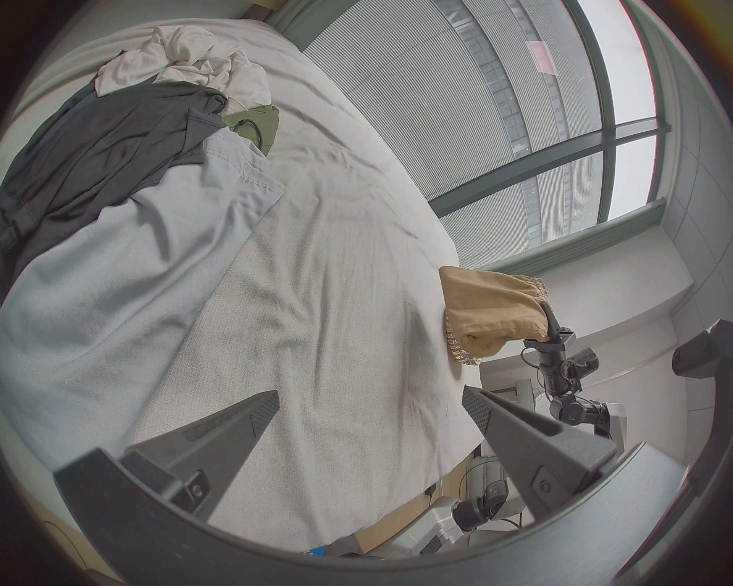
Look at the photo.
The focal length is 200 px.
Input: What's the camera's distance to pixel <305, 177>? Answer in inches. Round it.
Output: Approximately 13 in.
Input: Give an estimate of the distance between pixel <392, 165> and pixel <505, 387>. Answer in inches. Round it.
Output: Around 99 in.
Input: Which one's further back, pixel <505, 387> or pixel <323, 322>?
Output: Pixel <505, 387> lies farther out.
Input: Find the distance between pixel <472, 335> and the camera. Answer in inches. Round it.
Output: Close to 12 in.
